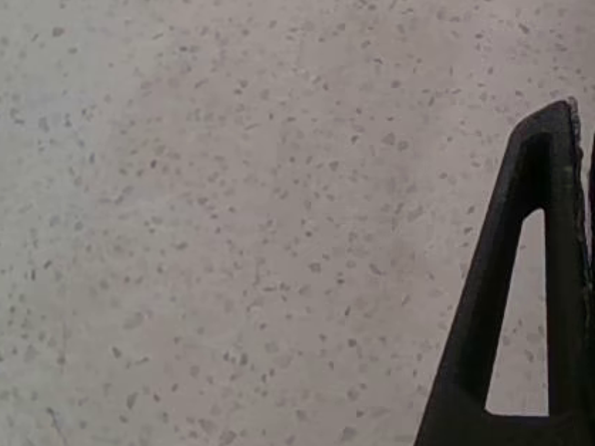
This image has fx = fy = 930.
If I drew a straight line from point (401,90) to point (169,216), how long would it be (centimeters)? 9.3 cm
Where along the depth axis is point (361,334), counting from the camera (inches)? 11.9 in
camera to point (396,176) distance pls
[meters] 0.323 m
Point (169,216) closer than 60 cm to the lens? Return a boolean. true
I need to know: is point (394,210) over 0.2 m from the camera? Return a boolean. true
